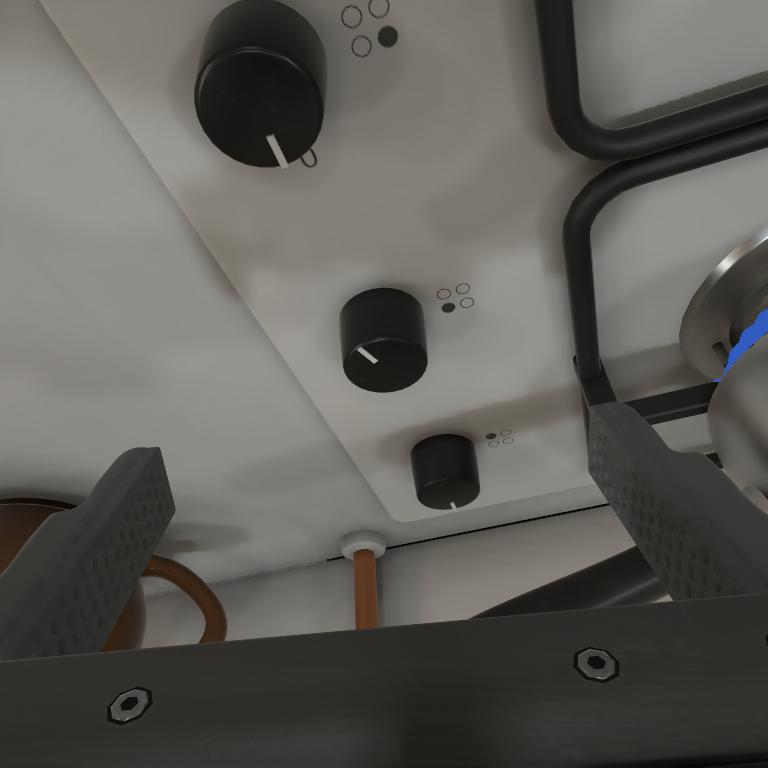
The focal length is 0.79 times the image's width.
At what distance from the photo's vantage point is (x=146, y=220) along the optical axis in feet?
0.73

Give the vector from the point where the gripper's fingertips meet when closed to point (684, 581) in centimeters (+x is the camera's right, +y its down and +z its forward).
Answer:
(5.6, 1.6, -5.1)

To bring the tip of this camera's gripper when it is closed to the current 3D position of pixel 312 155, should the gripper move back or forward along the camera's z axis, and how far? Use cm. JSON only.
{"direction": "forward", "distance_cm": 3.9}

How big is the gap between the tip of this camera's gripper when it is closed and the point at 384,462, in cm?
18.5

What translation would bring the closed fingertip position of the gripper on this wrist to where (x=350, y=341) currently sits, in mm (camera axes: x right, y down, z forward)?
(-11, -36, 74)

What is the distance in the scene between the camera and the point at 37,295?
0.810ft

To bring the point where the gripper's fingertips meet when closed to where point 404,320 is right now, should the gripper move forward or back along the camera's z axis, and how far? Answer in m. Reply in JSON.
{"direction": "forward", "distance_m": 0.074}

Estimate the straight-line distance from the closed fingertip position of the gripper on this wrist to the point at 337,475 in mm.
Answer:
207

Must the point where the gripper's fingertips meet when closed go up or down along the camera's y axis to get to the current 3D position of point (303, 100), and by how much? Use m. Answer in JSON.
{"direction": "up", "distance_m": 0.093}

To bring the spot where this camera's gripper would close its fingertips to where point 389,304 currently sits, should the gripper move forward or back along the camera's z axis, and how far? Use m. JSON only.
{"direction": "forward", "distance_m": 0.077}

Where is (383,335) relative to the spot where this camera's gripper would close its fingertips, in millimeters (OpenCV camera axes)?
(2, -38, 68)

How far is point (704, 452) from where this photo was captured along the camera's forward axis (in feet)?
1.18

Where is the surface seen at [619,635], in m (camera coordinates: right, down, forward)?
(0.026, 0.028, 0.069)

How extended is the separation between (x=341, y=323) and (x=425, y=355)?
37 millimetres

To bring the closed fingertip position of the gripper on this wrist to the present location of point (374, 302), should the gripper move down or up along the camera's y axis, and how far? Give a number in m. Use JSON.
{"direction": "up", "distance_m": 0.052}

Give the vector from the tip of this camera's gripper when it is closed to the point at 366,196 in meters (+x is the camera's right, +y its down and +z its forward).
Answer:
(-0.004, -0.085, 0.052)

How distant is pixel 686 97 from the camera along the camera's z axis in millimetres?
194

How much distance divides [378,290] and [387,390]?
0.04 metres

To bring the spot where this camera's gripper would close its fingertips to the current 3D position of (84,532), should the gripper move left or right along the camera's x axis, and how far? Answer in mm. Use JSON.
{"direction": "left", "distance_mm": 59}

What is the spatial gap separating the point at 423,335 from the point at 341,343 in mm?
33
